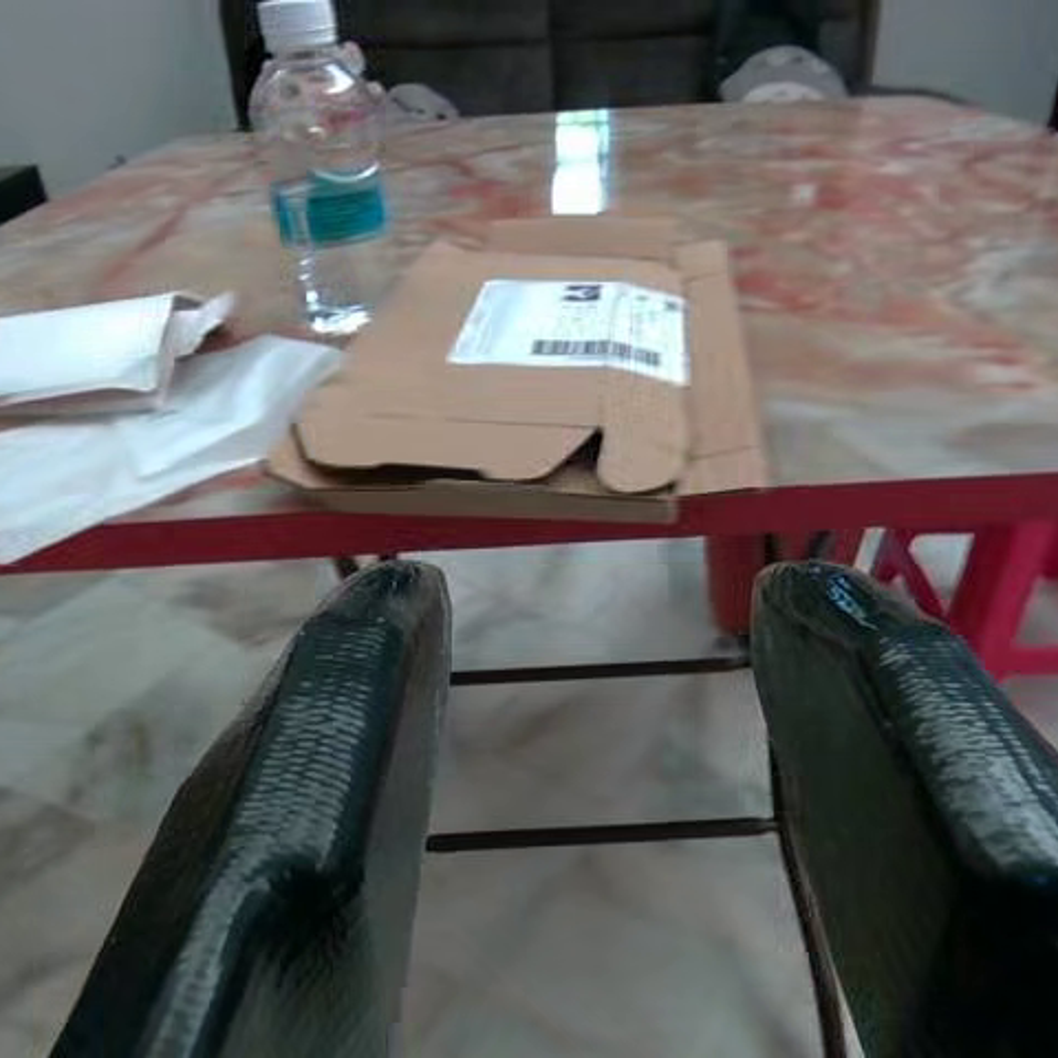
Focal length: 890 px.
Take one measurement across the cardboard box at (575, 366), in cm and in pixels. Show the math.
Actual size ~ 16.1 cm
Edges: (347, 360), (748, 372)
Size in pixels = sqrt((748 - 347)**2 + (372 - 360)**2) = 401 px
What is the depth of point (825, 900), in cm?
8.1
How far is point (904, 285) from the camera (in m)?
0.461
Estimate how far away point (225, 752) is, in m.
0.063
